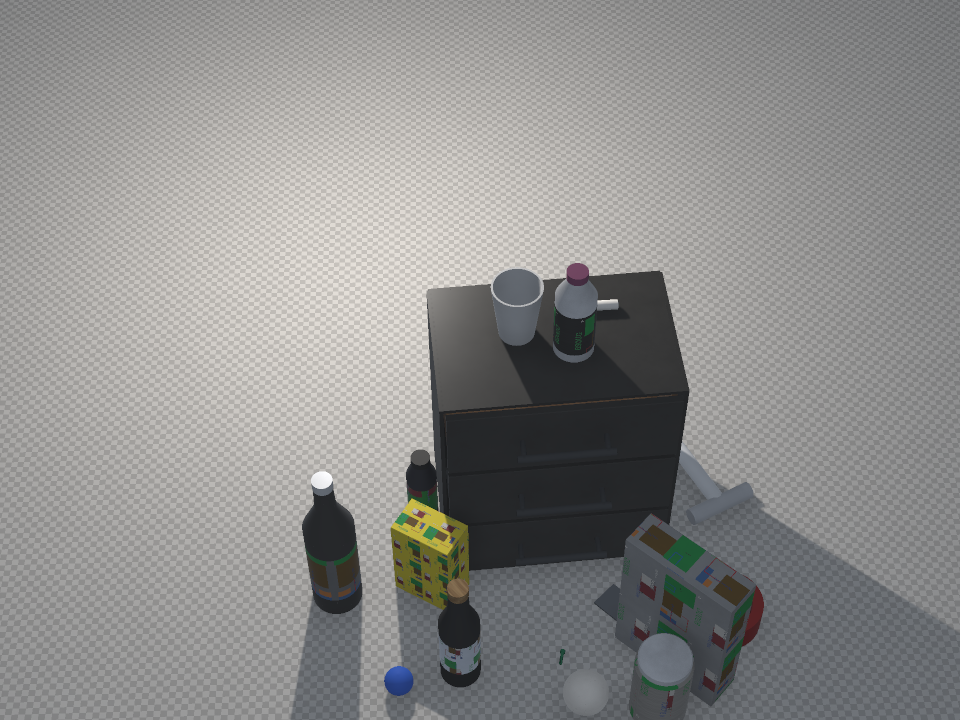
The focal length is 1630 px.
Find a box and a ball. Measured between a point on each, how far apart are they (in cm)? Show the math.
Box: at (684, 602), depth ≈ 224.0 cm
Ball: at (398, 680), depth ≈ 236.5 cm
Gap across the image ≈ 42.0 cm
Depth gap = 236.5 - 224.0 = 12.5 cm
Distance = √(gap across the image² + depth gap²) = √(42.0² + 12.5²) = 43.8 cm
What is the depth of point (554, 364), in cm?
226.8
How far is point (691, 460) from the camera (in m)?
2.626
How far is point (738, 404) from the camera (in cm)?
272.9
